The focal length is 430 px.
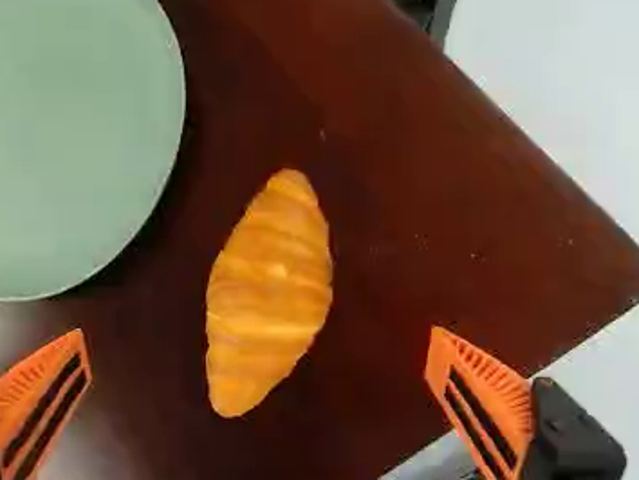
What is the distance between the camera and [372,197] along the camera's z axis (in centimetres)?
26.3

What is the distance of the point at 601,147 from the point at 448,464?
720 millimetres

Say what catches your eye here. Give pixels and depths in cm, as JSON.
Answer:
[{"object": "brown wooden table", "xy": [455, 208], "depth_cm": 25.6}, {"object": "golden croissant", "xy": [269, 293], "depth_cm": 21.9}]

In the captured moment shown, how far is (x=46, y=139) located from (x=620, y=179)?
1036 millimetres

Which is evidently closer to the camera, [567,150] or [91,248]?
[91,248]

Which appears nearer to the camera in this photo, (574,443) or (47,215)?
(574,443)

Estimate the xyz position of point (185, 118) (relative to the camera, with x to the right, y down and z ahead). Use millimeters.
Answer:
(-86, -78, 268)

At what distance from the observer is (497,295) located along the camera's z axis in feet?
0.813

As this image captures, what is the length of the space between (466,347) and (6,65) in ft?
1.209

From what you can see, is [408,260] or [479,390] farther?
[408,260]

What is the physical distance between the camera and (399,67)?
0.270m

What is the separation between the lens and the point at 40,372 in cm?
13.1

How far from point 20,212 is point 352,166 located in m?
0.240

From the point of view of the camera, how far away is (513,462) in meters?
0.130

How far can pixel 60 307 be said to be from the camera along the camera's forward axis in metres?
0.281

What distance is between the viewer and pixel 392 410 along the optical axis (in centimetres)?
24.6

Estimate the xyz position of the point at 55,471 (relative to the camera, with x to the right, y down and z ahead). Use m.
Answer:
(-0.180, 0.159, 0.266)

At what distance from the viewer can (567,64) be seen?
996 millimetres
